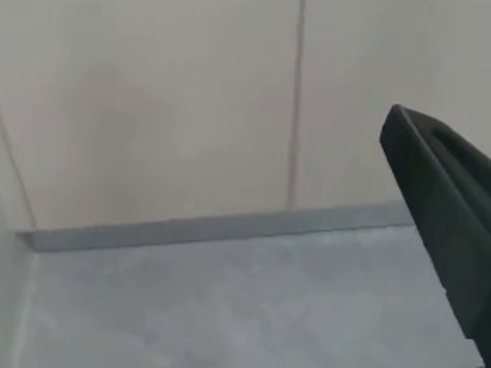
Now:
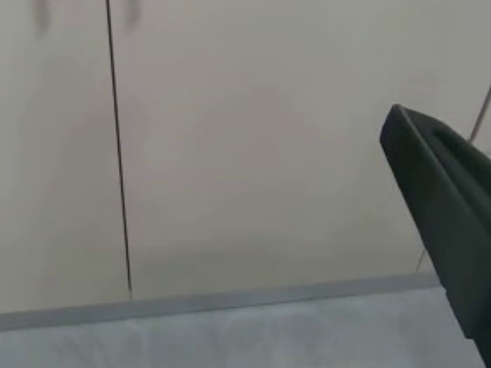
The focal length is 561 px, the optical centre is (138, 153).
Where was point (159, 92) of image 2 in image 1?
[340, 7]
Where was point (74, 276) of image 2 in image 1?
[244, 184]
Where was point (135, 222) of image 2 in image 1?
[304, 131]
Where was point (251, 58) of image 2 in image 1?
out of view
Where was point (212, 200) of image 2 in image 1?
[373, 109]
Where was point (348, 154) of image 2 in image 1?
out of view
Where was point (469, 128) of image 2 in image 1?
out of view
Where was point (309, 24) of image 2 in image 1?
out of view
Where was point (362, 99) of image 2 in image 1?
out of view
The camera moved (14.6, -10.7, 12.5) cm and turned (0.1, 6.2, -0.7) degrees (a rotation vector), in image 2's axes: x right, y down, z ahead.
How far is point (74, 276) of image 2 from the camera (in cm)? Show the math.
Match in image 1: (244, 184)
Lens distortion: small
Without the rotation = (244, 184) rotated by (-0.1, -6.2, 0.7) degrees = (182, 185)
Parallax in x = 182 - 74 = 108 px
Pixels from centre = 182 - 138 = 44 px
Depth = (focal length * move right - pixels from centre * move ahead) / parallax = (561 * 14.6 - 44 * 12.5) / 108 = (8190.6 - 550) / 108 = 7640.6 / 108 = 70.7 cm
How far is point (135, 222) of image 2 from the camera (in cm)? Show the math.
Match in image 1: (304, 131)
Lens distortion: small
Without the rotation = (304, 131) rotated by (-0.1, -6.2, 0.7) degrees = (240, 134)
Parallax in x = 240 - 135 = 105 px
Pixels from centre = 240 - 138 = 102 px
Depth = (focal length * move right - pixels from centre * move ahead) / parallax = (561 * 14.6 - 102 * 12.5) / 105 = (8190.6 - 1275) / 105 = 6915.6 / 105 = 65.9 cm
